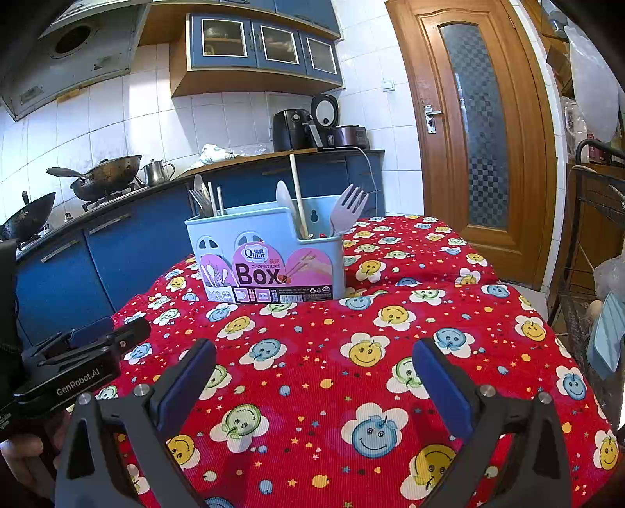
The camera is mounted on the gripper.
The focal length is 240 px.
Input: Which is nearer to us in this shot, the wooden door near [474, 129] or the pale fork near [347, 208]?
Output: pale fork
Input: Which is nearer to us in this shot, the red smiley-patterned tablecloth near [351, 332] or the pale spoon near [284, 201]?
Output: red smiley-patterned tablecloth
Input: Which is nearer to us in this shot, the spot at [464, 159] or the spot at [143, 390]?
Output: spot at [143, 390]
